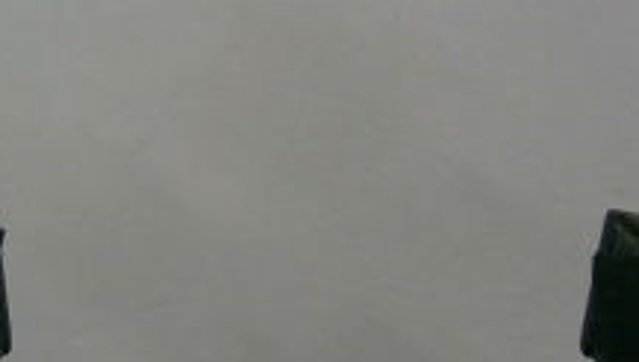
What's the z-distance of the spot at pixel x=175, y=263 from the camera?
roughly 180 millimetres
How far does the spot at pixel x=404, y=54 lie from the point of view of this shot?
roughly 221 millimetres
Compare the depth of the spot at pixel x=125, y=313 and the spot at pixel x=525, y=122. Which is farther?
the spot at pixel x=525, y=122
